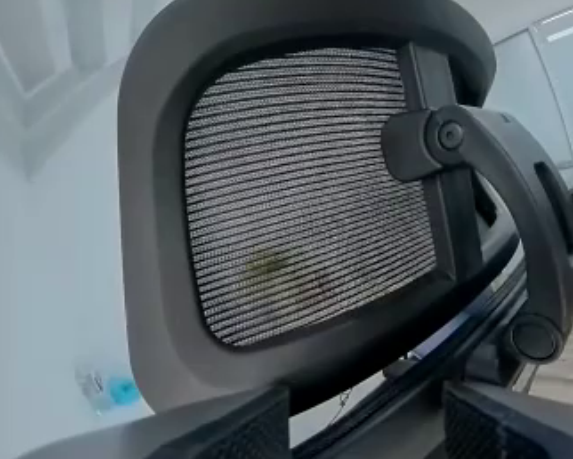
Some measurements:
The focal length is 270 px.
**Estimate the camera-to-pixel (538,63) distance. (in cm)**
About 137.6 centimeters from the camera.

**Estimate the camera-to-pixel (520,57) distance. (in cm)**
About 148.9 centimeters from the camera.

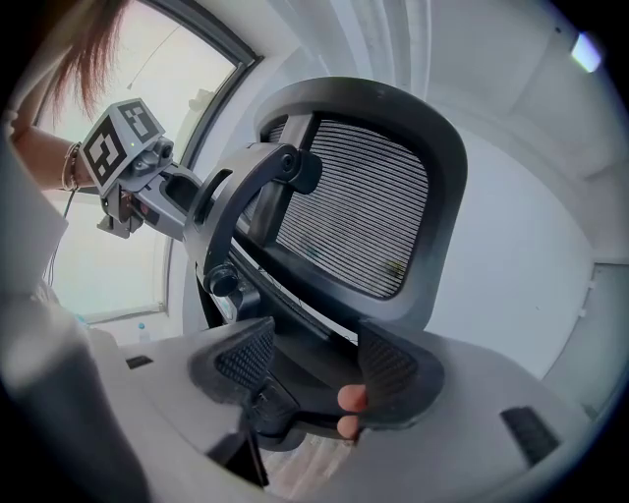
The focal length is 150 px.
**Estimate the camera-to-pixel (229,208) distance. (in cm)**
About 8.5 centimeters from the camera.

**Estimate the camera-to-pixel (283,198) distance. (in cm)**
About 11.4 centimeters from the camera.

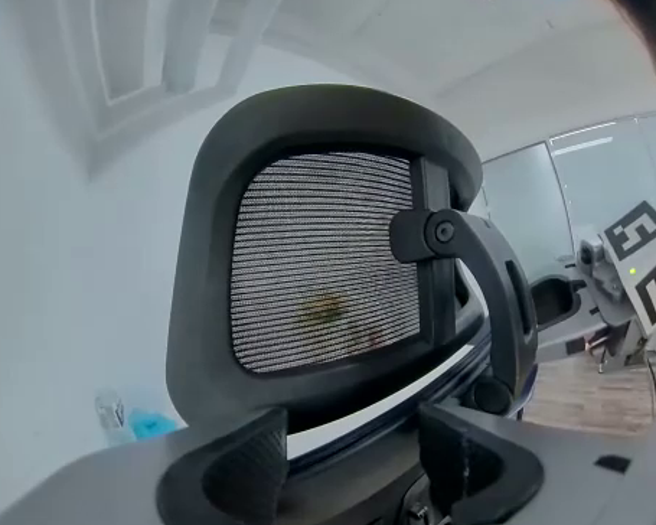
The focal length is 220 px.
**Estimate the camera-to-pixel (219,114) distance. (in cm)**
About 71.6 centimeters from the camera.

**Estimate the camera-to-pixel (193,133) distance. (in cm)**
About 66.8 centimeters from the camera.

